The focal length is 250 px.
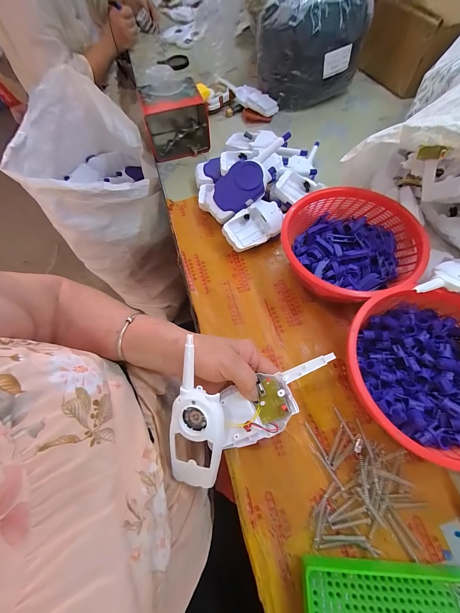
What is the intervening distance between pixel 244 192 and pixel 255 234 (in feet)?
0.220

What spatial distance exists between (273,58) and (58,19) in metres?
0.592

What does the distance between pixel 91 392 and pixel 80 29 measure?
100.4 centimetres

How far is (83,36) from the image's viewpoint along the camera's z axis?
2.377 ft

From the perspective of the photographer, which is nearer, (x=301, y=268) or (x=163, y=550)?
(x=163, y=550)

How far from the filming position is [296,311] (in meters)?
0.377

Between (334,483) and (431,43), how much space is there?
838 millimetres

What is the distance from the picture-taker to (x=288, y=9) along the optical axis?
504mm

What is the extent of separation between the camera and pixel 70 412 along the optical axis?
0.649ft

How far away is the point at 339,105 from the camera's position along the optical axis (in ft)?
2.018

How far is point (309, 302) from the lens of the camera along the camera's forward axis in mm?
381

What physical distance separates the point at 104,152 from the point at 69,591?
33.69 inches

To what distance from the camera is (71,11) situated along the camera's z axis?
656 mm

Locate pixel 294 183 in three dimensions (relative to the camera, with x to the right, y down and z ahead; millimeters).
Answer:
(113, -216, 446)

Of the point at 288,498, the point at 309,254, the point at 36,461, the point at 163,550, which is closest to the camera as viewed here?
the point at 36,461

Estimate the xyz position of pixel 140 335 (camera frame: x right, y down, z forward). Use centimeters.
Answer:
(-10.6, 3.4, 29.8)

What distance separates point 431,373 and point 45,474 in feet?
1.217

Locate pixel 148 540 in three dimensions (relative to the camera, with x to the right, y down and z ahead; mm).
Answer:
(-71, 206, 223)

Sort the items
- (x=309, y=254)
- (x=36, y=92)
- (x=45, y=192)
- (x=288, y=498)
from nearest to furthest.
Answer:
(x=288, y=498), (x=309, y=254), (x=45, y=192), (x=36, y=92)

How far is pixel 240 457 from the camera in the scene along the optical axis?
29.9cm

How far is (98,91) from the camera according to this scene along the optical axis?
1.879 ft

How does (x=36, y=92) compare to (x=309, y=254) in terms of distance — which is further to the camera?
(x=36, y=92)
